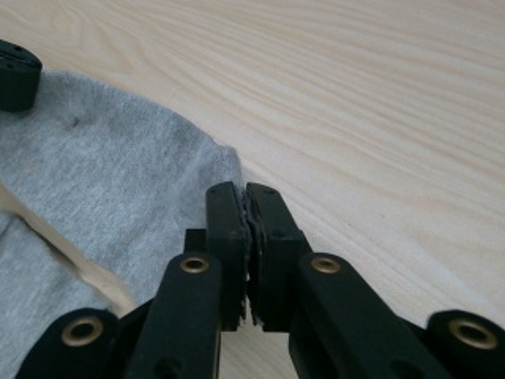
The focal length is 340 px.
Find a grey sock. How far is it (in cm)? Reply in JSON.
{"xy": [106, 163], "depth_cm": 17.8}
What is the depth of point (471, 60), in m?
0.203
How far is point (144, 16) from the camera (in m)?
0.270
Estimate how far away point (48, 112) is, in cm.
17.3
